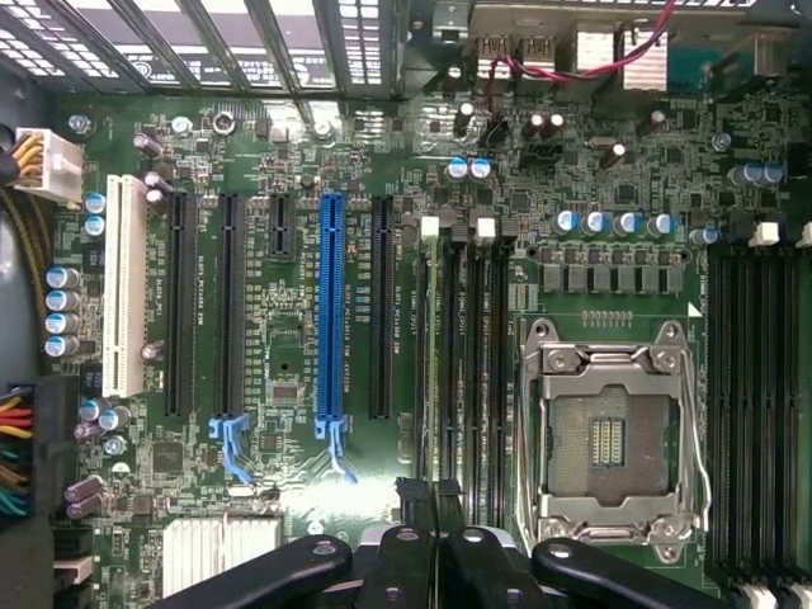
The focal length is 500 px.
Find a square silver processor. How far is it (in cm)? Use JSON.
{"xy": [610, 468], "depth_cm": 20.9}
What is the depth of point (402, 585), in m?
0.08
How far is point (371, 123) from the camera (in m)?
0.21
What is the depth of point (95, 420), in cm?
20.0
